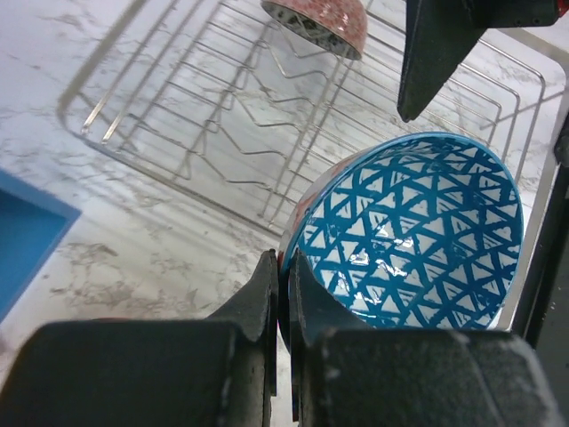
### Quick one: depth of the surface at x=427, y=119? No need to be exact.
44 cm

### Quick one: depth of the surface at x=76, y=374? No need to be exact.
3 cm

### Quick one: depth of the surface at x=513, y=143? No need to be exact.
45 cm

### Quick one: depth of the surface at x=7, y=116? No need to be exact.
36 cm

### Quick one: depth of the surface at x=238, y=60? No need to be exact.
42 cm

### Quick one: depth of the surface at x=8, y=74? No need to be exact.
37 cm

